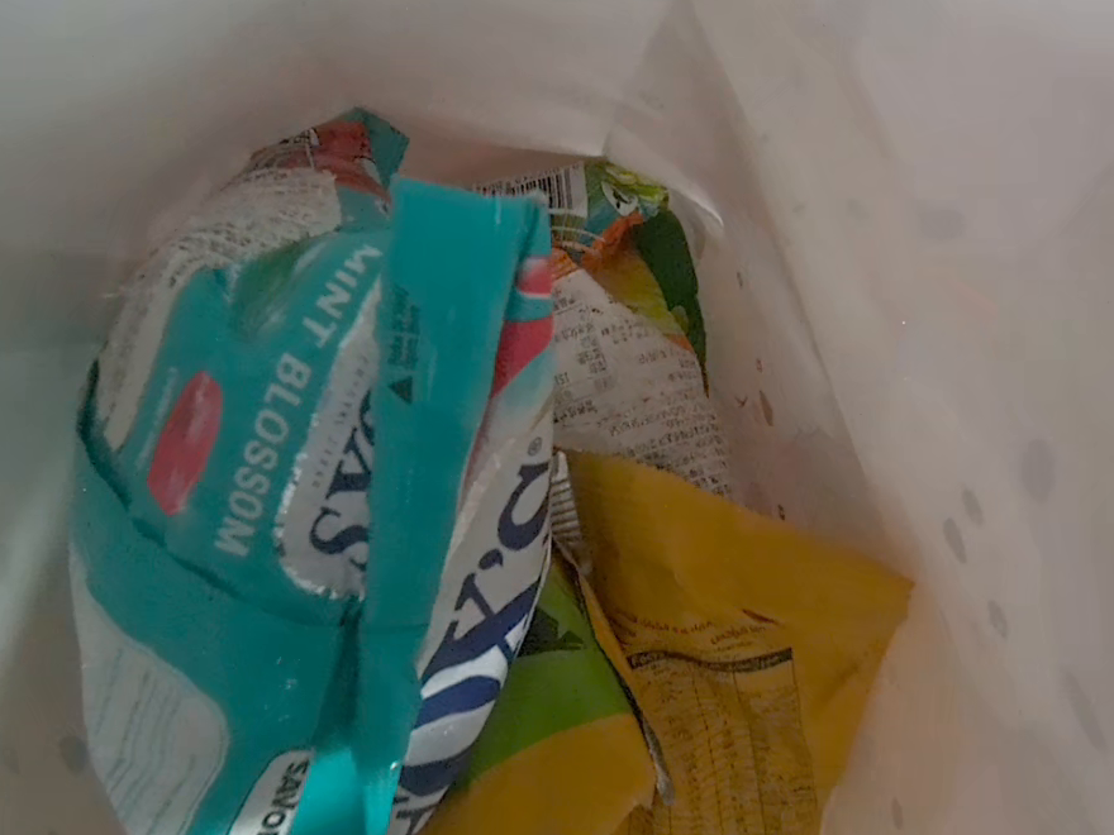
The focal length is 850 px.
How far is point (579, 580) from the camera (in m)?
0.17
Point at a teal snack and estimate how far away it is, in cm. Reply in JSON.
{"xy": [271, 542], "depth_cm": 10.5}
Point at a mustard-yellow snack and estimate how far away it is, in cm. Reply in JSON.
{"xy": [733, 674], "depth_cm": 16.4}
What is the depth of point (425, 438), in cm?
9.7
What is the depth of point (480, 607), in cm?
12.2
